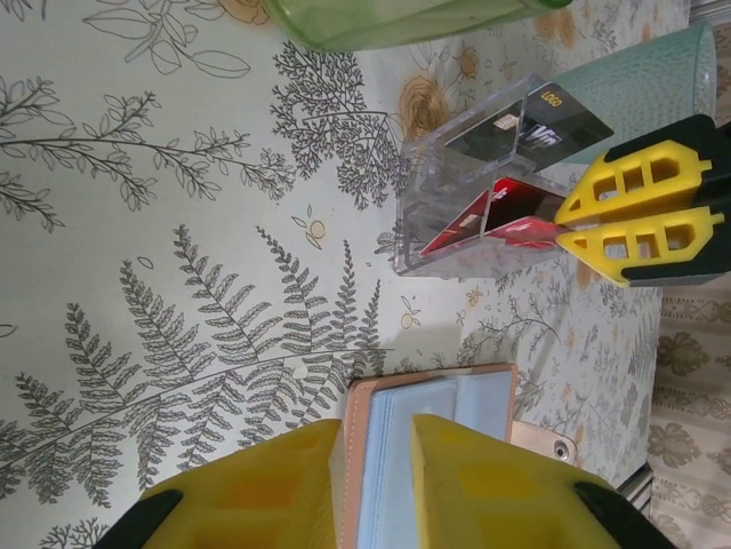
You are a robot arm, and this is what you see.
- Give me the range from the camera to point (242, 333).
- The range from the camera to point (242, 333) is 16.0 cm.
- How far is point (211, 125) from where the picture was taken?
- From where the picture was taken, point (211, 125) is about 14.7 cm away.
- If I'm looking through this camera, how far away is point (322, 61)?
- Along the camera's viewing axis, point (322, 61) is 17.8 cm out.
